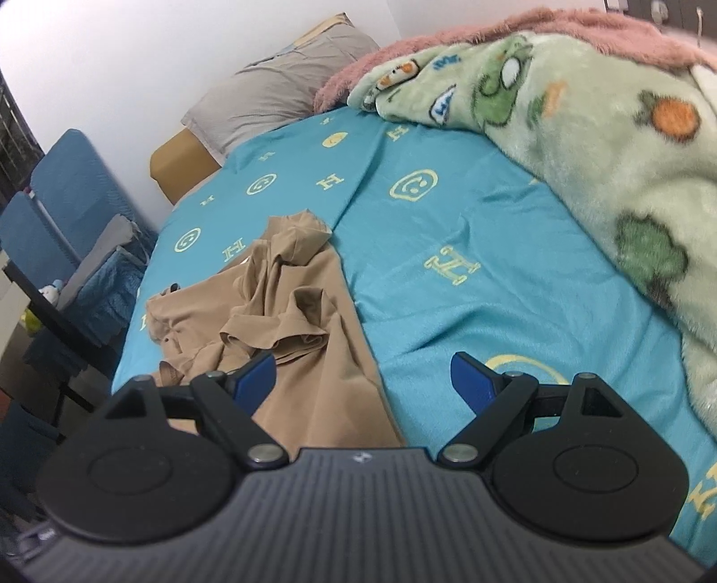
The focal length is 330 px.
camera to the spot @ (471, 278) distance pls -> 314 millimetres
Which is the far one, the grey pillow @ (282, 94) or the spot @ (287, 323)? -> the grey pillow
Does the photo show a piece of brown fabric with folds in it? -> Yes, it does.
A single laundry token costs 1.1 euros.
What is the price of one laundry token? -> One laundry token costs 1.1 euros.
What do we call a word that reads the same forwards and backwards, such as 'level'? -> A word that reads the same in both directions is called a palindrome.
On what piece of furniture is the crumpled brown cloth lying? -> On a bed.
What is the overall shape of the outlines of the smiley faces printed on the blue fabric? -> Round
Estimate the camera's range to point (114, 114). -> 897 millimetres
